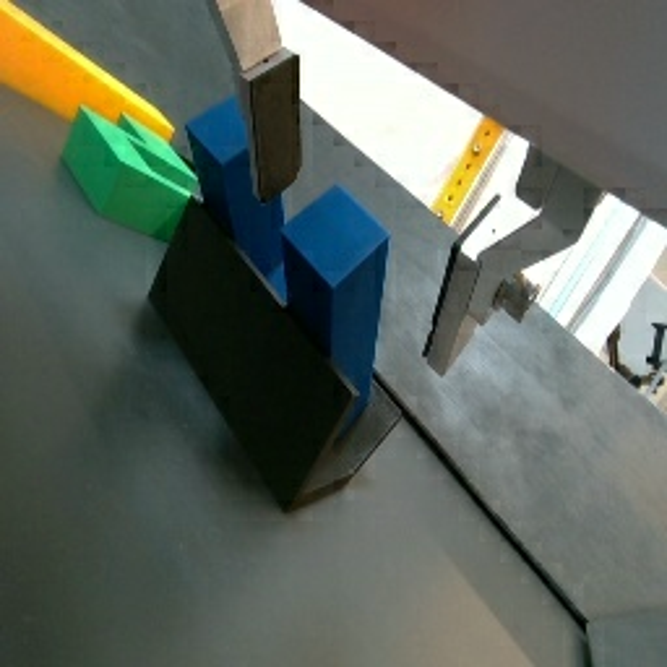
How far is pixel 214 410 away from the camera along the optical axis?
0.19 metres

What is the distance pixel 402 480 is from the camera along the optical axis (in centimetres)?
27.7

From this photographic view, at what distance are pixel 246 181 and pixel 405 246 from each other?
329mm

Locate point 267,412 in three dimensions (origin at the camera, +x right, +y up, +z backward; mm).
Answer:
(-25, -25, -177)

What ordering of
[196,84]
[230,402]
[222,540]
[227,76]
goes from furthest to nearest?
[227,76]
[196,84]
[230,402]
[222,540]

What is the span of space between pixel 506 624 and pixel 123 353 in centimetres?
23.2

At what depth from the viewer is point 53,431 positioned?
4.83 inches

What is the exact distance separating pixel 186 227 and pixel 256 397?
0.256 feet

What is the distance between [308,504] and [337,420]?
0.141ft

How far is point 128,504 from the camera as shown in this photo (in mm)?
123

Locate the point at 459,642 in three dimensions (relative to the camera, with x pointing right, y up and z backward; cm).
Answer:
(6.2, -10.7, -18.8)

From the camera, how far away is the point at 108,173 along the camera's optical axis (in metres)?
0.25

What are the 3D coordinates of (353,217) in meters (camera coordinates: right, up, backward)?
(0.011, 0.034, -0.157)

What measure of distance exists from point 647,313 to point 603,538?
2.809ft

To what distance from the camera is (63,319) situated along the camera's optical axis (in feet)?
0.53

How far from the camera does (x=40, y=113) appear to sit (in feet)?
0.99

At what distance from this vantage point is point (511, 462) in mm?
364

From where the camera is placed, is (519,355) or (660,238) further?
(660,238)

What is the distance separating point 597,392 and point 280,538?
0.38 m

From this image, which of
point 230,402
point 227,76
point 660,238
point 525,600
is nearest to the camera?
point 230,402

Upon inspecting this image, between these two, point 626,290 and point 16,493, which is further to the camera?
point 626,290

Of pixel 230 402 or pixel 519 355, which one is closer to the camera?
pixel 230 402

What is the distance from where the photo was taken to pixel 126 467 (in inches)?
5.19
